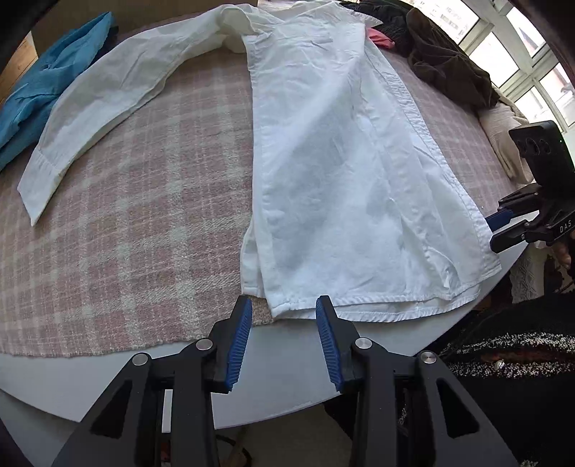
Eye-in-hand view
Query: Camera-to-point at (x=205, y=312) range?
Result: 0.130 meters
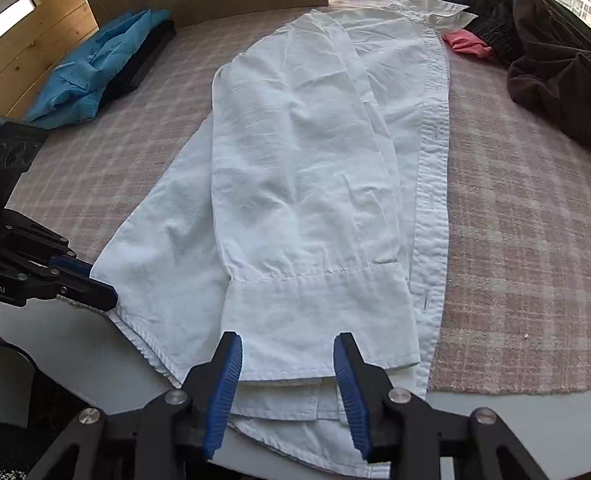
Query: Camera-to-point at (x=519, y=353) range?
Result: 0.149 meters
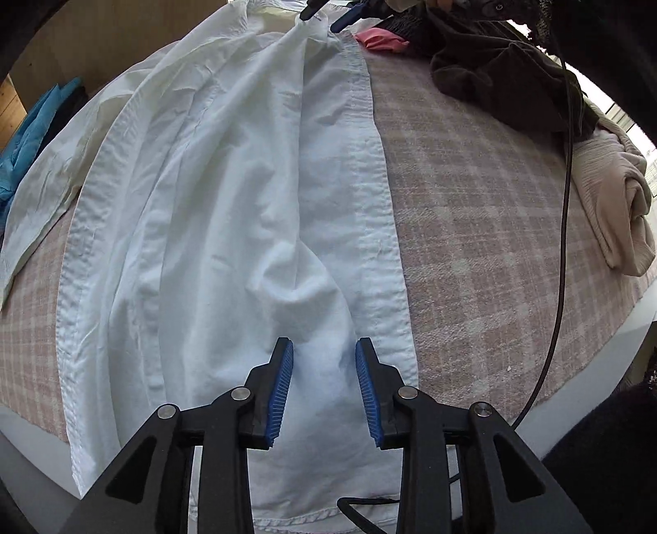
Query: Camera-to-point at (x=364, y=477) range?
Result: 0.107 meters
